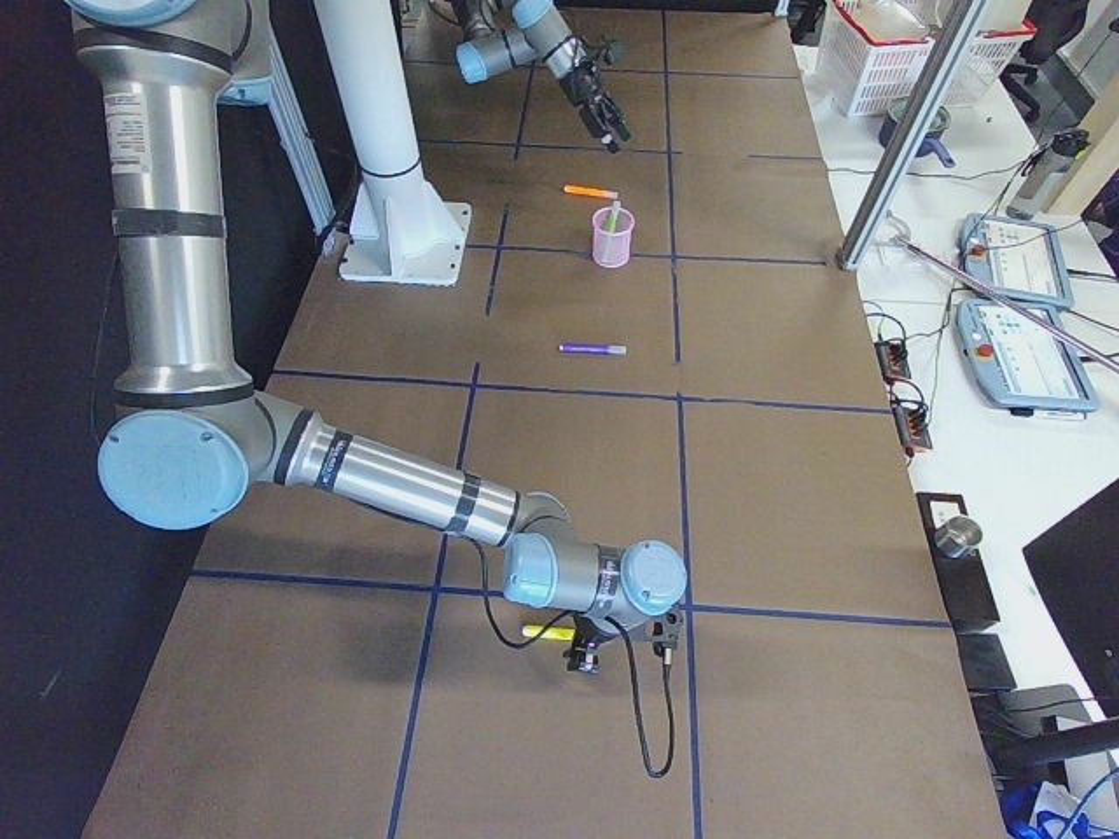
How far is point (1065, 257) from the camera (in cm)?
160.4
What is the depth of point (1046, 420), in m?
1.332
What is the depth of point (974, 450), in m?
1.297
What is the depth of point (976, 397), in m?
1.368
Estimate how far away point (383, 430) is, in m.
1.196
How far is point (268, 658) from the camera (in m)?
0.964
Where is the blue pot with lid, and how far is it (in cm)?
(890, 119), 186.3 cm
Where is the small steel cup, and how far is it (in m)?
(955, 539), 1.081 m
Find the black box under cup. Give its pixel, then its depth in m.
(966, 584), 1.068 m
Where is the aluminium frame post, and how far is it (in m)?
(953, 34), 1.027 m
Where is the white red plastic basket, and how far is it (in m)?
(875, 55), 1.794 m
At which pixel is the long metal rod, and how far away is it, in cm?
(925, 256), 159.7 cm
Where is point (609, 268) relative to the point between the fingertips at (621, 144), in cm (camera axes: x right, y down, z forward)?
-1.4, 22.3, 13.3
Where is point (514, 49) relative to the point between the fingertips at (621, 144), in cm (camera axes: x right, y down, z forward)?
-21.6, -18.7, -0.9
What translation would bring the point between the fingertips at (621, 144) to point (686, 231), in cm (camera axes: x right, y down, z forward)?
17.2, 12.1, 20.7
